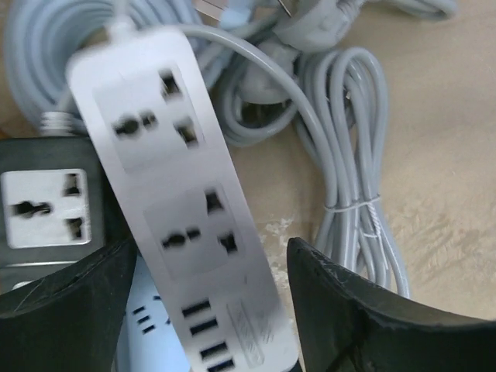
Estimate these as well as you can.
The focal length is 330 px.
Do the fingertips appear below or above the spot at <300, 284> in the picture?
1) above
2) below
1

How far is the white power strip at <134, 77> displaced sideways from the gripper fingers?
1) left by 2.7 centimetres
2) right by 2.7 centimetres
1

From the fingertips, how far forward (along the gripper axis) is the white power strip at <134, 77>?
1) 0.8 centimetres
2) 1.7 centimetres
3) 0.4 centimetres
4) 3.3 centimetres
4

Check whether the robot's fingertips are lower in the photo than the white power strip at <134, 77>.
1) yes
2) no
1

